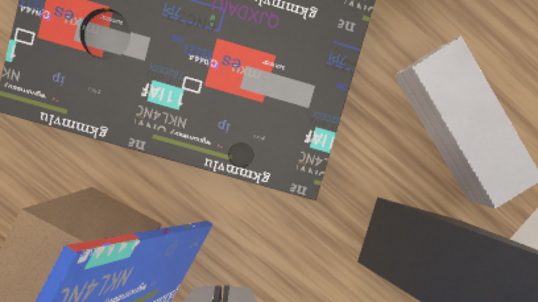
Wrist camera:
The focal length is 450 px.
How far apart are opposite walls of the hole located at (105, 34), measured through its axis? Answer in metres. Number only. 0.028
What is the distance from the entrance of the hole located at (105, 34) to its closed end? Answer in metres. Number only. 0.008
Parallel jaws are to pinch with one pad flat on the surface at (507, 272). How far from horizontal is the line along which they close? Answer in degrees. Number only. 20
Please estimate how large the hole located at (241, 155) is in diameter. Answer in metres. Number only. 0.014
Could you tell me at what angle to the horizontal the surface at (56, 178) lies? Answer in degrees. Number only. 0
